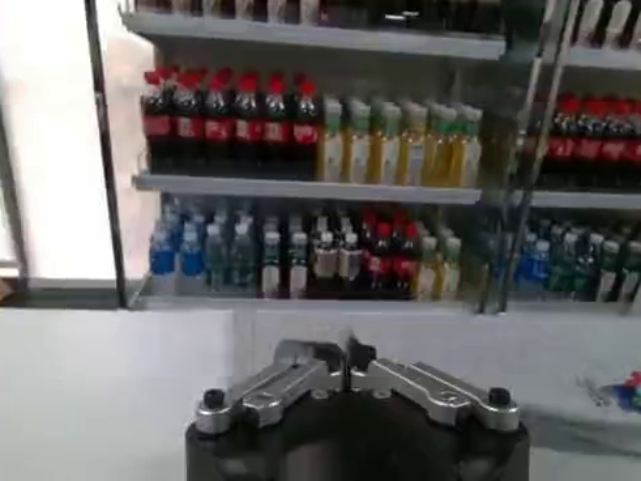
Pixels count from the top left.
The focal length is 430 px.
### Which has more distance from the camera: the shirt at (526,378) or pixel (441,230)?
pixel (441,230)

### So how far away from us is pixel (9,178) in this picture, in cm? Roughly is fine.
161 cm

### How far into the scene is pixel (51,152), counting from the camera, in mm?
1611 mm

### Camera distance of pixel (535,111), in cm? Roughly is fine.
97 cm

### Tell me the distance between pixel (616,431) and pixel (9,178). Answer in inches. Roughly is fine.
76 in

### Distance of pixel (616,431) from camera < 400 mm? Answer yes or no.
yes

